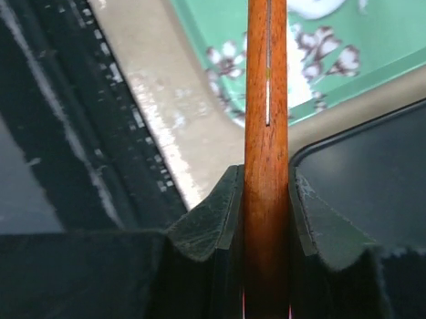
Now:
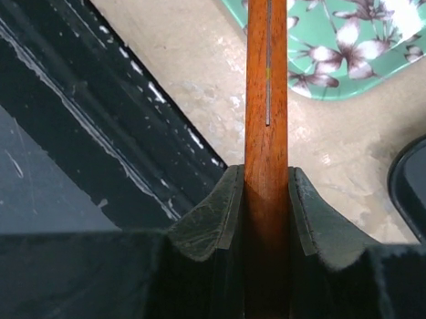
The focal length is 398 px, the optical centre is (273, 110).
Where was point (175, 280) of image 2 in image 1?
on the gripper
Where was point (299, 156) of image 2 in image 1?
[219, 148]
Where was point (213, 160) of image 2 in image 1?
[147, 139]
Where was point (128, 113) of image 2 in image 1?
[85, 84]
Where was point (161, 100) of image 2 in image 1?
[118, 80]
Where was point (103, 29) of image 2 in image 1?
[86, 12]
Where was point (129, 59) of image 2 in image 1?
[101, 41]
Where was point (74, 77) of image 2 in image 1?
[46, 44]
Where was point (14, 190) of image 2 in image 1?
out of view
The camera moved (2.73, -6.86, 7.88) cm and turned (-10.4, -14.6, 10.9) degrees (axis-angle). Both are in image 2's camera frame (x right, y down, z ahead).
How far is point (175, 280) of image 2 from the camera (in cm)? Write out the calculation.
In image 1: it moves with the camera, so can't triangulate
Estimated depth ~ 4.1 cm
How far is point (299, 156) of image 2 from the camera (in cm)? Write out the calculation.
In image 1: (219, 148)
Lens distortion: small
Without the rotation = (219, 148) rotated by (10.4, 14.6, -10.9) degrees = (322, 75)
Parallax in y = 75 - 156 = -81 px
Pixels from centre = 75 - 110 = -35 px
Depth = (focal length * move down - pixels from centre * move ahead) / parallax = (398 * (-6.86) - (-35) * 7.88) / (-81) = (-2730.28 - (-275.8)) / (-81) = -2454.48 / (-81) = 30.3 cm
